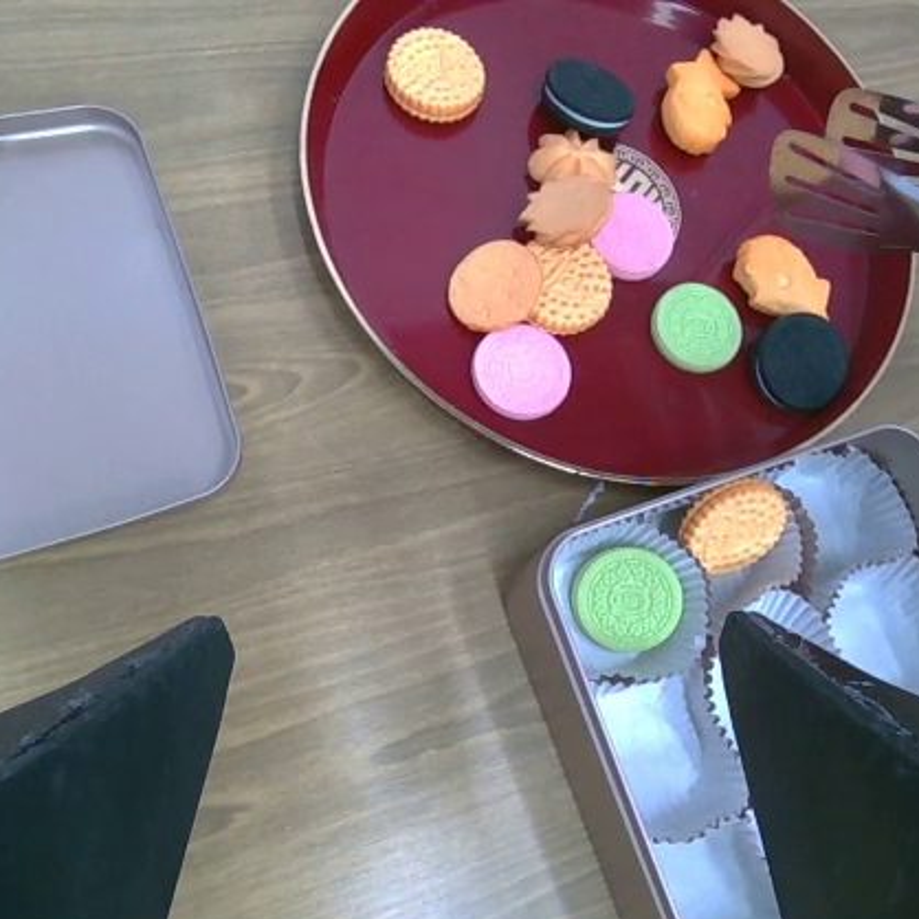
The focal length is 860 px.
Query: From the camera, how far is the orange cookie near (497, 284)? No need to be exact.
Result: approx. 379 mm
Query: how wide would u say the pink cookie near (522, 368) is
No need to be exact.
Result: approx. 43 mm
Query: What is the true 3D distance from the green cookie near (629, 599) to the red plate near (403, 196)? No need to be exact.
Result: approx. 211 mm
Query: 60 mm: is the green cookie near (629, 599) wider than that?
Result: no
